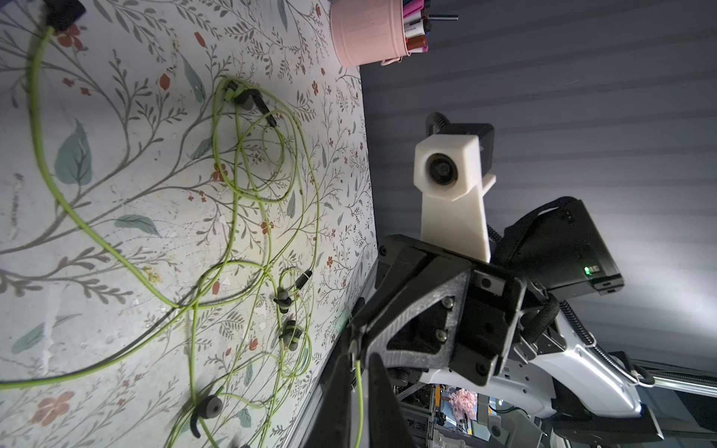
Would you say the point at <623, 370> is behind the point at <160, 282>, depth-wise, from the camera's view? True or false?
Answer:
true
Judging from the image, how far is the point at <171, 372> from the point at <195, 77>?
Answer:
roughly 21.0 centimeters
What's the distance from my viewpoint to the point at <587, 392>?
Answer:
roughly 28.0 centimeters
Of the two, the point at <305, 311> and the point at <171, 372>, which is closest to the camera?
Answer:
the point at <171, 372>
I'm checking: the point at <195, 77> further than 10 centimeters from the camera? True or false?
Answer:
true
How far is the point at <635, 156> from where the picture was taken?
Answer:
roughly 48.1 centimeters
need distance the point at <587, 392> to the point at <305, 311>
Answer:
roughly 34.3 centimeters
